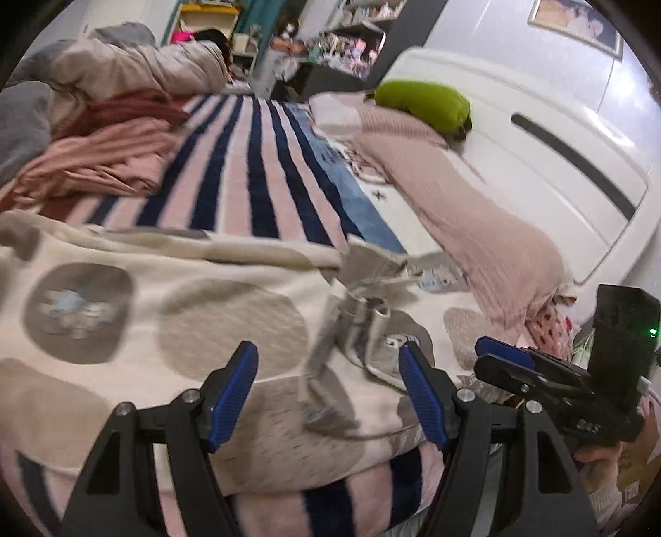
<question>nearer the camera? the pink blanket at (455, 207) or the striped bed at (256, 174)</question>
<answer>striped bed</answer>
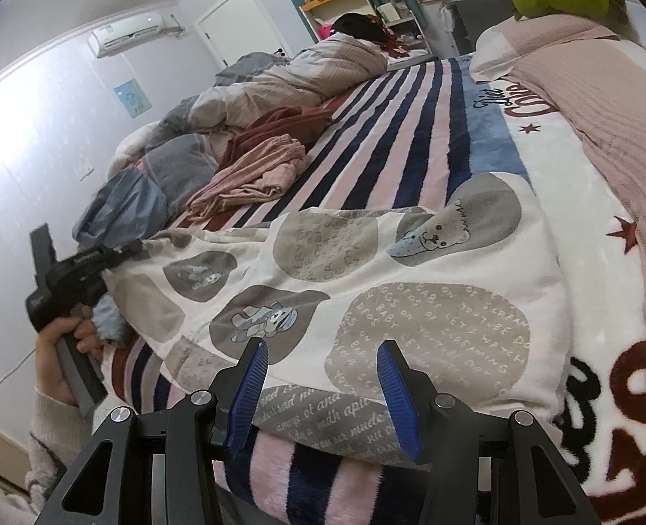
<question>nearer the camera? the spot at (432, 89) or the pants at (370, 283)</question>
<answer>pants at (370, 283)</answer>
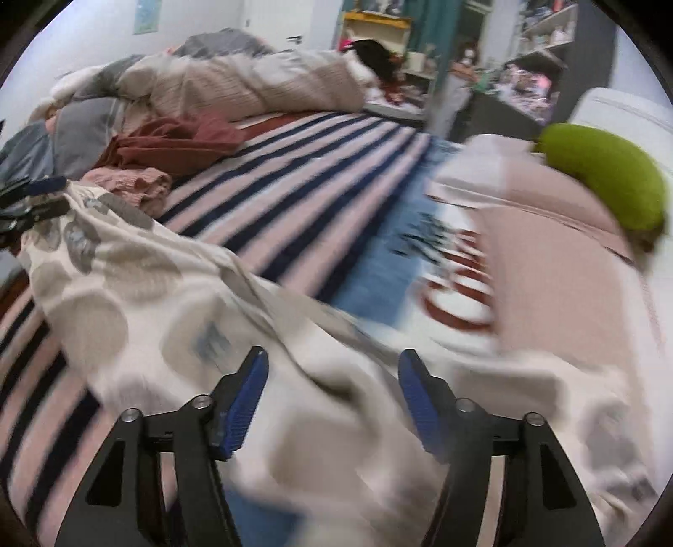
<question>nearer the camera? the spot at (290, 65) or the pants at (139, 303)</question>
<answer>pants at (139, 303)</answer>
